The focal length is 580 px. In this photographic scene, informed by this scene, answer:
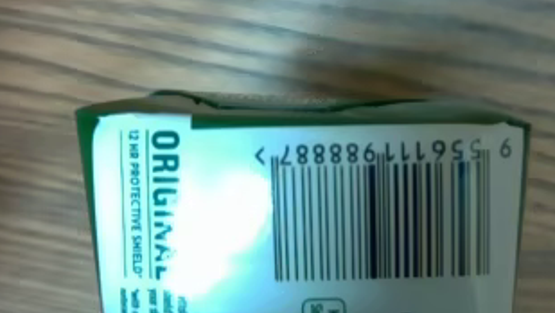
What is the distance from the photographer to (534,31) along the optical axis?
0.485 feet

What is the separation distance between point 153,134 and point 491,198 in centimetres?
3.9

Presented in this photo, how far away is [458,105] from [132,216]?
10.8 centimetres

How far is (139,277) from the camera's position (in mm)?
69

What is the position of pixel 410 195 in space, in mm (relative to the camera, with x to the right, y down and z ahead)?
(15, 4, 65)

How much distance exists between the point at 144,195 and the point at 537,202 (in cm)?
12.6

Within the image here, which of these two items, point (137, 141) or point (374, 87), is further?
point (374, 87)

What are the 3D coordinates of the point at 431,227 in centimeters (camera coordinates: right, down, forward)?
(1.8, 0.8, 6.5)

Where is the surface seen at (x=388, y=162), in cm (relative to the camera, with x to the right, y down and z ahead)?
(1.3, 0.1, 6.5)

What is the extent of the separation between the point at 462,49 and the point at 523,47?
15 mm

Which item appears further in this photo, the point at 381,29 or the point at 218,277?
the point at 381,29

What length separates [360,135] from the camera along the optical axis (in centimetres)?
6.5

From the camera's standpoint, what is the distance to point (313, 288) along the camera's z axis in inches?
2.65

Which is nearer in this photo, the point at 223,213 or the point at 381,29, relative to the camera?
the point at 223,213

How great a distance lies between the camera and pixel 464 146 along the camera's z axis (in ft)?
0.210

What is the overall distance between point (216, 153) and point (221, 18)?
0.332 ft

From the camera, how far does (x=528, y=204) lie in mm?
158

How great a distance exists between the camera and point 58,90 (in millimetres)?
173

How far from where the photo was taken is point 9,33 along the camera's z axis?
0.172 m

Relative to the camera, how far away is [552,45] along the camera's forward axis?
148 mm

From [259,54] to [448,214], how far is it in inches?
4.12
